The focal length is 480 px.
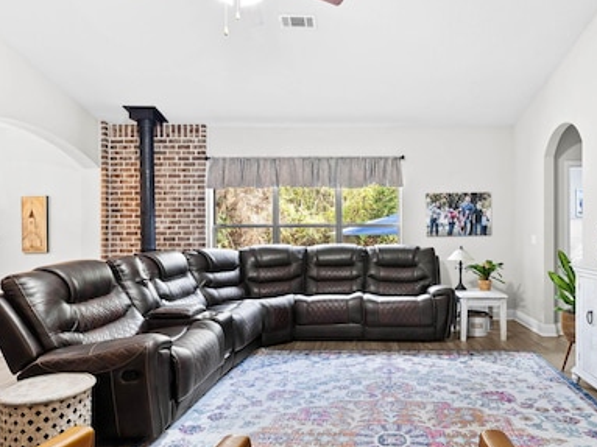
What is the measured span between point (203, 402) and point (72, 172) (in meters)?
4.43

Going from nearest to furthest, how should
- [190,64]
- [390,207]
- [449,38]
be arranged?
1. [449,38]
2. [190,64]
3. [390,207]

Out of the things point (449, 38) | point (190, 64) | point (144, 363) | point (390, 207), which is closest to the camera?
point (144, 363)

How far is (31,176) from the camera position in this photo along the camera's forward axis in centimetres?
674

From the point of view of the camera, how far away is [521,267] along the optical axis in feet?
18.3

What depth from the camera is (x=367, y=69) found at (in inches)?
194

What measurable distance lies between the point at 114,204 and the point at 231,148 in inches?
65.0

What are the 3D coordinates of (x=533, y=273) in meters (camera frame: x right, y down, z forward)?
(2.65, 0.56, 5.09)

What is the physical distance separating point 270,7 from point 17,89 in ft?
8.71

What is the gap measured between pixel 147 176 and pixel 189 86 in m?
1.35

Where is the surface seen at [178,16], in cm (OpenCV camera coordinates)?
(-99, -176, 438)

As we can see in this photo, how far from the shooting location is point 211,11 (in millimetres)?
4322

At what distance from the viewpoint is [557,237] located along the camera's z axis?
4887 mm

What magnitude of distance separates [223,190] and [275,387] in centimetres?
353

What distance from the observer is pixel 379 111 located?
5.74m

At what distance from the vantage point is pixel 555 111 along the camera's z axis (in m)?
4.51

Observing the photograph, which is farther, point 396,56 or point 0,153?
point 0,153

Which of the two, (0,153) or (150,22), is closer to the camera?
(150,22)

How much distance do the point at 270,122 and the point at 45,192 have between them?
300 cm

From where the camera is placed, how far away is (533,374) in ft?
11.3

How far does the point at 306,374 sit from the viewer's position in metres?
3.79

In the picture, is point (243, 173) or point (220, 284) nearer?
point (220, 284)

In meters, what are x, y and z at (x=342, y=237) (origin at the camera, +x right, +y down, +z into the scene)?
(0.59, 0.19, 6.30)
